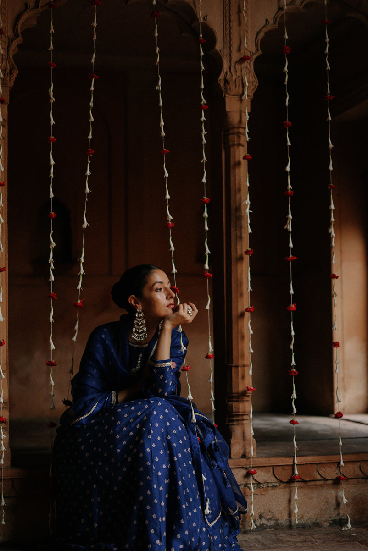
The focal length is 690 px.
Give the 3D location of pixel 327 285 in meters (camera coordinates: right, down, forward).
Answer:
(1.55, 0.11, 7.44)

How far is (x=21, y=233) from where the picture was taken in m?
7.50

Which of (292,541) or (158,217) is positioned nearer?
(292,541)

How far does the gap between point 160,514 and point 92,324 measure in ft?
13.5

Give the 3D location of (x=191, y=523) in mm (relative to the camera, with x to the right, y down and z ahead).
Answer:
(39, 1359, 3730)

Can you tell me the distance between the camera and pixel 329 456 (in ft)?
15.4

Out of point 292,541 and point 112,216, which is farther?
point 112,216

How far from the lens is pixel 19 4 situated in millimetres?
4579

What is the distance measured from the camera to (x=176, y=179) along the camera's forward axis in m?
7.91

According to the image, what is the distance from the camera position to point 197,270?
7.88 meters

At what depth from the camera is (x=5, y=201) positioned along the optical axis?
182 inches

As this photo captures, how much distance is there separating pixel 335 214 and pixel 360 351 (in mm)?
1515

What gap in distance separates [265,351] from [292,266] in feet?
3.44

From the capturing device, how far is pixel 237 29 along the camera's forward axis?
4877 mm

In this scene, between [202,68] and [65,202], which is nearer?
[202,68]

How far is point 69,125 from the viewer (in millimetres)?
7703

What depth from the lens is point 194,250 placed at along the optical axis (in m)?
7.90

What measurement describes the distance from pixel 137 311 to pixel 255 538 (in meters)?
1.64

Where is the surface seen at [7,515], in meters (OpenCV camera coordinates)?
(-1.12, 1.51, 4.27)

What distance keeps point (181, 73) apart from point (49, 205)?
2158mm

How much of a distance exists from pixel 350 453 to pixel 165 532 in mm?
1667
